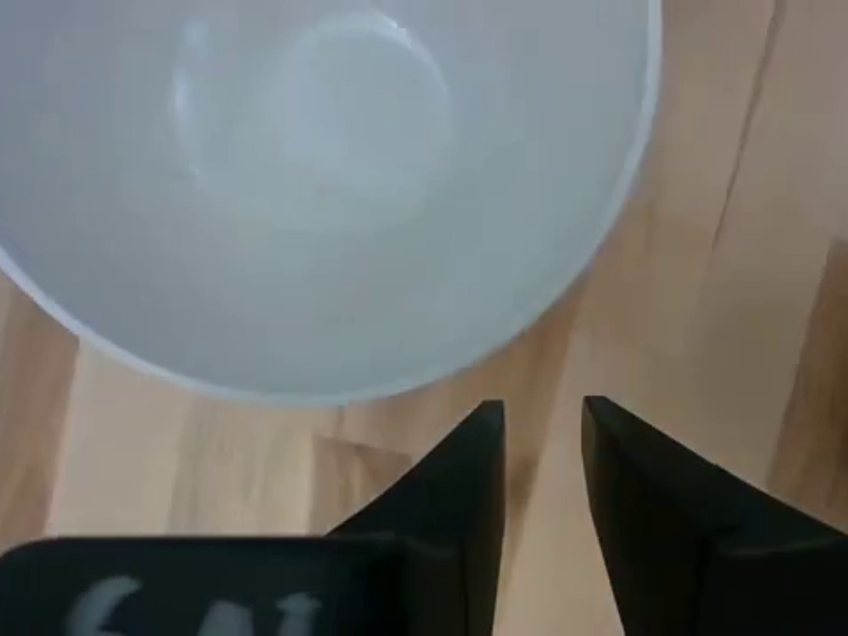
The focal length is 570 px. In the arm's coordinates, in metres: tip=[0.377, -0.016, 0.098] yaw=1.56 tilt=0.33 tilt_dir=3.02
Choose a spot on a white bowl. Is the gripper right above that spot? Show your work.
White bowl: pixel (292, 188)
Where the gripper would land: (505, 369)
Gap right in the picture ≈ -0.077 m
Gap up in the picture ≈ 0.066 m
Picture right, in the arm's axes = (cos(yaw), sin(yaw)) = (cos(1.56), sin(1.56)) = (0.011, 1.000)
Picture up, in the arm's axes = (-sin(yaw), cos(yaw)) = (-1.000, 0.011)
Move = gap right × picture right + gap up × picture up = -0.077 × (0.011, 1.000) + 0.066 × (-1.000, 0.011) = (-0.067, -0.076) m
Target = tip + move = (0.377, -0.016) + (-0.067, -0.076) = (0.310, -0.092) m
Length of the move = √((-0.067)² + (-0.076)²) = 0.101 m
Lined up (within 0.02 m)? 0.101 ≥ 0.02, so no
